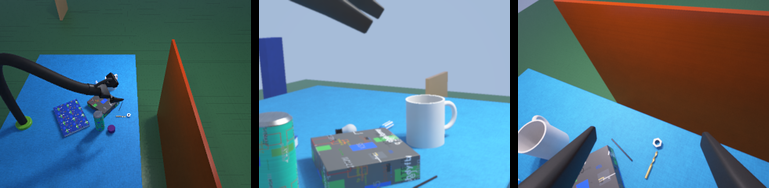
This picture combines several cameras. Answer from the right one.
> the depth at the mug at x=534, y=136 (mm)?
356
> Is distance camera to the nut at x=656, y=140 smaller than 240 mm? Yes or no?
no
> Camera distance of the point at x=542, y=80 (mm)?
548
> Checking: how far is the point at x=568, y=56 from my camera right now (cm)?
209.6
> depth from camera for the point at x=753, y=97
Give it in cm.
54.0
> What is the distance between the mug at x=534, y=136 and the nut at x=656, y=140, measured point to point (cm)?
31.1
